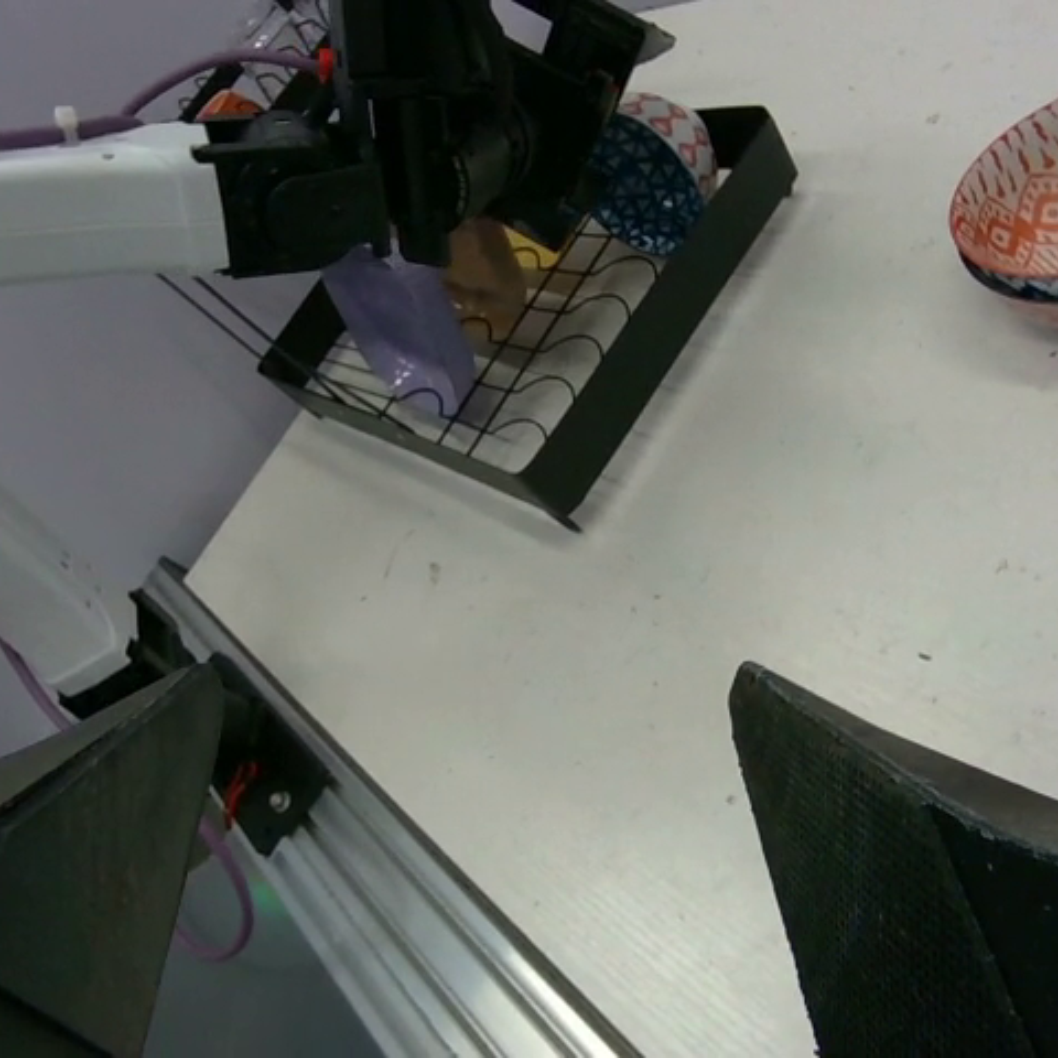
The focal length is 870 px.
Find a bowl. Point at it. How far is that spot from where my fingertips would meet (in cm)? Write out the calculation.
Where the fingertips would meet: pixel (470, 647), depth: about 14.9 cm
Bowl: pixel (653, 153), depth: about 53.9 cm
Forward = object depth - fingertip depth = 53.9 - 14.9 = 39.0 cm
Right of the fingertips: about 11.1 cm
Down from the fingertips: about -26.1 cm
Straight-line distance = sqrt(forward^2 + right^2 + down^2) = sqrt(39.0^2 + 11.1^2 + (-26.1)^2) = 48.2 cm
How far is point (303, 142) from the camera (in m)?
0.379
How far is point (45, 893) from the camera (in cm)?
8.9
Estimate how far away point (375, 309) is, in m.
0.673
